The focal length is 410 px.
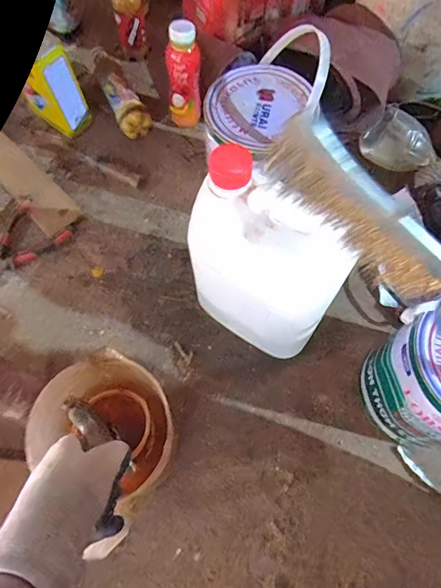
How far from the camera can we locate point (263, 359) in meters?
0.618

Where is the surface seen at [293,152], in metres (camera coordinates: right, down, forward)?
(0.037, -0.071, 0.207)

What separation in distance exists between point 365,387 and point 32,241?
1.903 ft

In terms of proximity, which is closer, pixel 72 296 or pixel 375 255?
pixel 375 255

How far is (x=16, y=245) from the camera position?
27.40 inches

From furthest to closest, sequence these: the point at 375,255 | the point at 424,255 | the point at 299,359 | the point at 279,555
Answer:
the point at 299,359, the point at 279,555, the point at 375,255, the point at 424,255

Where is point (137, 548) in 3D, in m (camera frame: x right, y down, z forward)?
(-0.106, 0.326, 0.527)

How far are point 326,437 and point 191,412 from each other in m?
0.194

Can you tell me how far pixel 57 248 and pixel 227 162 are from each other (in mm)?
416

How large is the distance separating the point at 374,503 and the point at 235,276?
1.202 ft

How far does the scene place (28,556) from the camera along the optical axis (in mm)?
227

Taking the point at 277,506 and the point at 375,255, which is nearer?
the point at 375,255

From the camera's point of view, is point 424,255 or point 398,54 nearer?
point 424,255

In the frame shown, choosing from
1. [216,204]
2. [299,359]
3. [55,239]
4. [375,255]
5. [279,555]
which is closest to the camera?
[375,255]

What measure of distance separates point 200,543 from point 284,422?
7.49 inches

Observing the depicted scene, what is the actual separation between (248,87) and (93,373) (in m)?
0.445

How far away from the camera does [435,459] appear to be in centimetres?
57.0

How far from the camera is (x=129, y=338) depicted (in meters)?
0.646

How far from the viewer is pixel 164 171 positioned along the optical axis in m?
0.768

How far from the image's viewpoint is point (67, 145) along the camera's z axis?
0.774 metres

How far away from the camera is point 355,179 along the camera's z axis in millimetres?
200

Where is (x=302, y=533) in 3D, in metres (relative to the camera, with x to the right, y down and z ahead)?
(0.107, 0.314, 0.538)

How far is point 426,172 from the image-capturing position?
697mm
